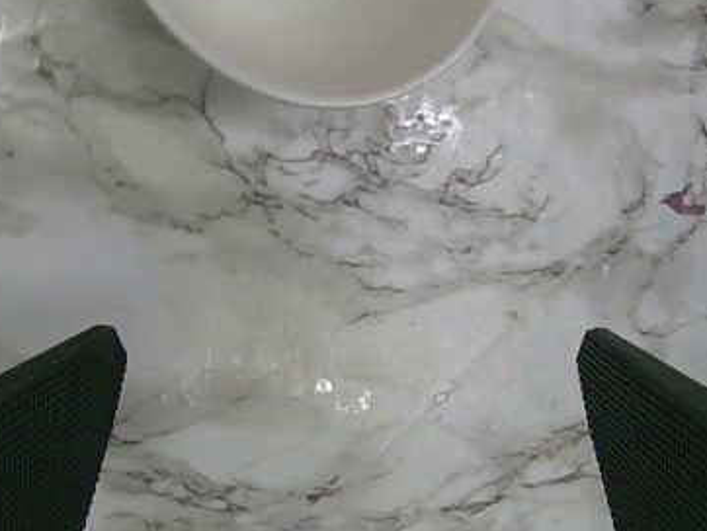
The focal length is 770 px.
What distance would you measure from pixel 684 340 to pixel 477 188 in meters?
0.14

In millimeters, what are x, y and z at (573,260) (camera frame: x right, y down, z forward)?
(93, -2, 321)

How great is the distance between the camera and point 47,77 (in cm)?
23.2

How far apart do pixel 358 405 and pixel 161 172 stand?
0.371ft

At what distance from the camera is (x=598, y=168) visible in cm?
31.8

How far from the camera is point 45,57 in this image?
231 mm

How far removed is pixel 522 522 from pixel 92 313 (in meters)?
0.20

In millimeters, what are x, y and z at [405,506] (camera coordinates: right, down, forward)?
(21, 96, 307)

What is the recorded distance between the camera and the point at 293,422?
0.927 feet

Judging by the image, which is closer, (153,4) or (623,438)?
(623,438)

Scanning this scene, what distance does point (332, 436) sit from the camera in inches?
11.40

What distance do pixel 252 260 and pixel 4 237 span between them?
0.256ft

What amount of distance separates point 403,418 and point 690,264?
0.514ft

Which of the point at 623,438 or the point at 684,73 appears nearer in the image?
the point at 623,438

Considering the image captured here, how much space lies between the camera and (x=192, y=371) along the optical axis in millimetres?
265

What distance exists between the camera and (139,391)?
0.26m

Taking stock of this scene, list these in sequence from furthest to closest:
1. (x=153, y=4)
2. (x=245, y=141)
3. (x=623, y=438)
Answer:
(x=245, y=141)
(x=153, y=4)
(x=623, y=438)

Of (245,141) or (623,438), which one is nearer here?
(623,438)

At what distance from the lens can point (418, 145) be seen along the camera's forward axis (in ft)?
0.93

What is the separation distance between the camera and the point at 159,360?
25.9 cm

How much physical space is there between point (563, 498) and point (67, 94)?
0.26 m

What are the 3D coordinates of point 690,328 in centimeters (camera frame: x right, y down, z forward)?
(15.9, 3.0, 35.4)

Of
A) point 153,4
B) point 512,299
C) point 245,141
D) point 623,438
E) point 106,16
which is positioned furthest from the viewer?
point 512,299
